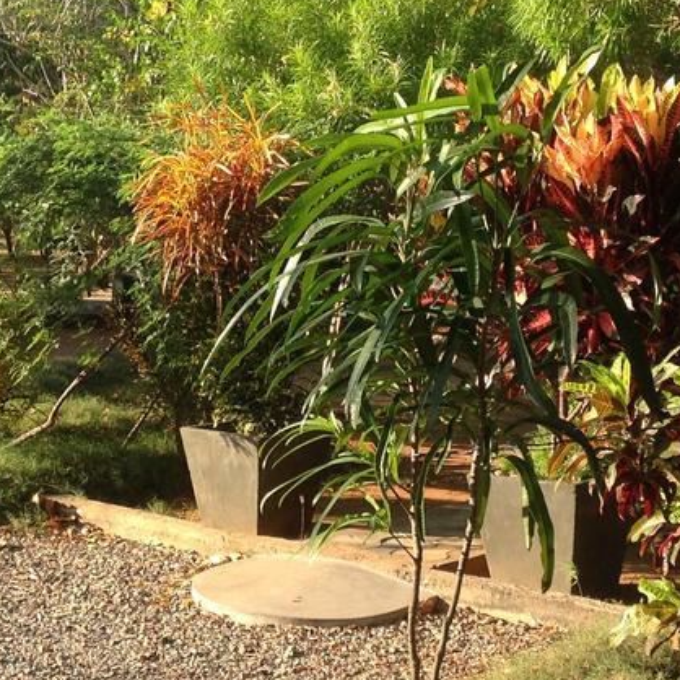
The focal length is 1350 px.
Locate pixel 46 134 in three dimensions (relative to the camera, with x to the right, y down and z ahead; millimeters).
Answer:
(-1949, -1366, 8955)

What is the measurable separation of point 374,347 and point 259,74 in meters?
7.90

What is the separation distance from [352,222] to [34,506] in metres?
5.48

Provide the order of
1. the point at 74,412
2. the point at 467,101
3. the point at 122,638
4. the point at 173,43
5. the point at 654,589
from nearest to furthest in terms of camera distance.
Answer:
1. the point at 467,101
2. the point at 654,589
3. the point at 122,638
4. the point at 74,412
5. the point at 173,43

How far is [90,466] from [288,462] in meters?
1.60

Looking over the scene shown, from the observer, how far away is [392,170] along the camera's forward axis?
2984 millimetres

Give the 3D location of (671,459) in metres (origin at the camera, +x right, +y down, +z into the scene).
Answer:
(1.04, 0.37, 4.21)

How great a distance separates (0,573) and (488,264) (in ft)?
15.0

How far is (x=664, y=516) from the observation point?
169 inches

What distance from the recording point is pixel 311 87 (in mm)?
9378

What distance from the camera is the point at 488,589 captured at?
5904mm

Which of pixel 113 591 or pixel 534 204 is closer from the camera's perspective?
pixel 534 204

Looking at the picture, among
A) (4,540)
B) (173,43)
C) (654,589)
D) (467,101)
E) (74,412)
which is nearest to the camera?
(467,101)

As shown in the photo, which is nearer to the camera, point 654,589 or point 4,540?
point 654,589

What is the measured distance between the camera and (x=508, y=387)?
3.27m

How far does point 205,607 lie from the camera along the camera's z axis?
6.02m

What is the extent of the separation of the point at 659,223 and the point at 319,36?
19.6ft

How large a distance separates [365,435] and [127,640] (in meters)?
2.73

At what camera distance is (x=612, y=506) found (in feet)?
19.7

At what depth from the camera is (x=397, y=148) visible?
2847 mm

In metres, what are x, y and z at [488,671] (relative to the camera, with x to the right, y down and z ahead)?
(0.56, 1.24, 5.02)

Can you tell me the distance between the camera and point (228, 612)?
590 centimetres

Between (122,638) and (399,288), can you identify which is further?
(122,638)
